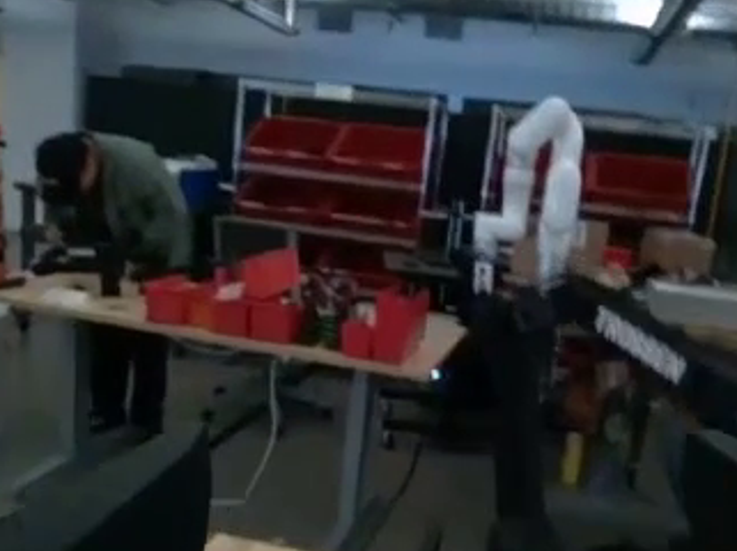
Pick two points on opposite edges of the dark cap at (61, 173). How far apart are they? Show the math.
Actual size ≈ 22.7 cm
Endpoints: (61, 134), (61, 198)
Size in pixels = 198 − 134 = 64 px
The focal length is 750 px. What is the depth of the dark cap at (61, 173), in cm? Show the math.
Distance = focal length × actual size / size in pixels = 750 × 22.7 / 64 = 266.0 cm
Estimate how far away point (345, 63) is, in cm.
485.6
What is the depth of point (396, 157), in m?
4.518
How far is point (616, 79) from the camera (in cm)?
460.5
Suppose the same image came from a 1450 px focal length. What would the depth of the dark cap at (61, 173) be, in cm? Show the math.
Distance = focal length × actual size / size in pixels = 1450 × 22.7 / 64 = 514.3 cm
